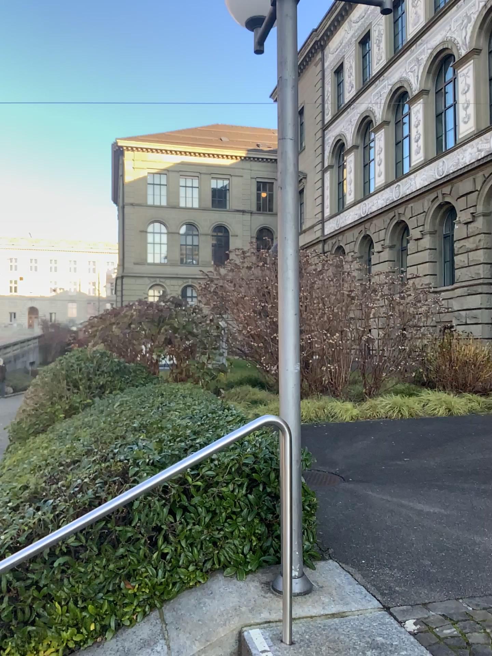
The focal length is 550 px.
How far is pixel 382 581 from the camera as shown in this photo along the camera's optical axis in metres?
2.93

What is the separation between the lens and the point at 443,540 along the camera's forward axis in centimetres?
352

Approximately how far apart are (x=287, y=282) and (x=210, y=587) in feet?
5.50

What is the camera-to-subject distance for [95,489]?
3.27 metres

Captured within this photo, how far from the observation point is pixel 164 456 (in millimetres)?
3555

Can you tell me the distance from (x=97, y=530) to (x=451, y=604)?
72.5 inches

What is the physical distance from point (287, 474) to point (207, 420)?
68.1 inches

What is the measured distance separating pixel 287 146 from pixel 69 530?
204cm

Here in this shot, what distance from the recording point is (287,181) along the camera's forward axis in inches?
110

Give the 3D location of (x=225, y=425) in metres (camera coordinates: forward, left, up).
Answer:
(3.97, 0.14, -0.76)

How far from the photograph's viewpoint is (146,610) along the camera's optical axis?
295 cm

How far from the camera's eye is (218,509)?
3.17 m

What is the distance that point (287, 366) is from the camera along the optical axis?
2.86 m

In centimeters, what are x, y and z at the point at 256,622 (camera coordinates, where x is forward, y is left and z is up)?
(254, -5, -139)

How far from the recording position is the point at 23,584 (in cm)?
293

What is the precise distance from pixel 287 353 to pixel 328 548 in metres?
1.41

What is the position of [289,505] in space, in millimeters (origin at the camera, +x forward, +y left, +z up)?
(2391, -194, -801)
